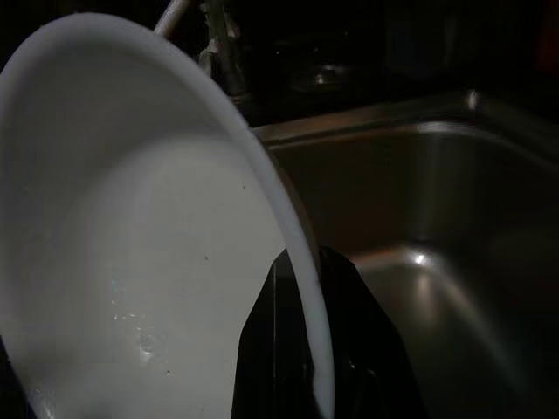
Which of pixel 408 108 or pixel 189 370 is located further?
pixel 408 108

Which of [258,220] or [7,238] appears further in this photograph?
[7,238]

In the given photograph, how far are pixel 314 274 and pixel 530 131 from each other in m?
0.32

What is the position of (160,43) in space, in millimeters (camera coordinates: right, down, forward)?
(-23, -31, 67)

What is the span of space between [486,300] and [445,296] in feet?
0.13

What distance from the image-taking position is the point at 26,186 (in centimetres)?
12.3

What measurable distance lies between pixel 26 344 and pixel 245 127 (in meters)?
0.14

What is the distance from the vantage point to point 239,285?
0.12 m

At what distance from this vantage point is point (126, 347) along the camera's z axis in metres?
0.15

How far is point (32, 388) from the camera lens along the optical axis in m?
0.14

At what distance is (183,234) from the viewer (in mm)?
128

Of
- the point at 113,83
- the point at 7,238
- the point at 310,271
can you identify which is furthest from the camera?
the point at 7,238

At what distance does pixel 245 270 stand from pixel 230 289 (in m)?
0.01

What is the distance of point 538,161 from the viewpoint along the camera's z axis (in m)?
0.28

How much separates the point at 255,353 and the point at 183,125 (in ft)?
0.23

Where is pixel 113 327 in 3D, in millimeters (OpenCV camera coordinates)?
(-71, 53, 148)

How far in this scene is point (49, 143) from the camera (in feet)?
0.38

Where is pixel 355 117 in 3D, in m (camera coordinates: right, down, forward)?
(0.080, -0.093, 0.373)

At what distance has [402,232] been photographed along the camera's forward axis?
427 mm

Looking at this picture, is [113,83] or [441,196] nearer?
[113,83]

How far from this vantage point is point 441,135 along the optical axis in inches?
14.11

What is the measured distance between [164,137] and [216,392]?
95mm

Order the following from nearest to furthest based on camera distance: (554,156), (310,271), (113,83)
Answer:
(310,271), (113,83), (554,156)
